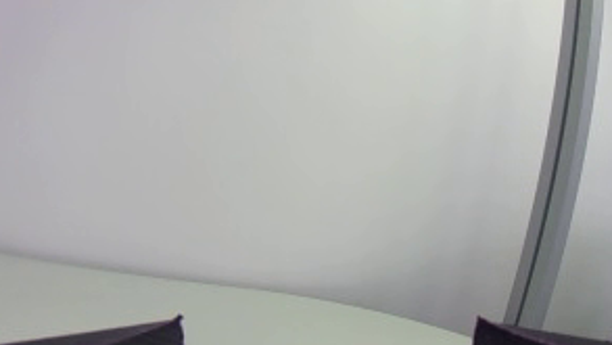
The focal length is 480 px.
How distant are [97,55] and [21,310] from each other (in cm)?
42.2

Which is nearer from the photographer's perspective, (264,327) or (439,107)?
(264,327)

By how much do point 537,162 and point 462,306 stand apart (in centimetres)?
35.0

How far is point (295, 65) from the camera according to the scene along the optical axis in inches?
31.52

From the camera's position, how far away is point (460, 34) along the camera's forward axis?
86.3 centimetres

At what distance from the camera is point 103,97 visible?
2.399 ft

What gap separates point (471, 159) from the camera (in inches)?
35.23

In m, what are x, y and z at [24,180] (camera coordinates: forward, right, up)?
(0.708, -0.480, -0.005)

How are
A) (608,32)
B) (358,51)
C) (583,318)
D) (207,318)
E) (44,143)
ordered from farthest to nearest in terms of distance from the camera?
(583,318) → (608,32) → (358,51) → (44,143) → (207,318)

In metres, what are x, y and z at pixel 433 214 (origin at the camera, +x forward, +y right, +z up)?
(0.889, 0.244, -0.079)

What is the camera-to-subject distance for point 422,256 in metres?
0.894

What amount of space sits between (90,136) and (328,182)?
1.371ft

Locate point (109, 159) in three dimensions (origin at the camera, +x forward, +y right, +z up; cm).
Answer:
(74.3, -32.6, 2.5)

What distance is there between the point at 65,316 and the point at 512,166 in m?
0.855

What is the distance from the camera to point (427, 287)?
903 mm

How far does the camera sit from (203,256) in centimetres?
79.5

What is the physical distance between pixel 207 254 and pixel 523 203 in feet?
2.134

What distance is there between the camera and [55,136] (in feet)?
2.350

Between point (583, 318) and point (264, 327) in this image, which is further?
point (583, 318)

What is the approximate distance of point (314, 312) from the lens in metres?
0.738

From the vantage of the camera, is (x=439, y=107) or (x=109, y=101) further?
(x=439, y=107)

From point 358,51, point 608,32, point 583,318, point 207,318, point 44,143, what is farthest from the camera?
point 583,318

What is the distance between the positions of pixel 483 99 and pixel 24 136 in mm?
849
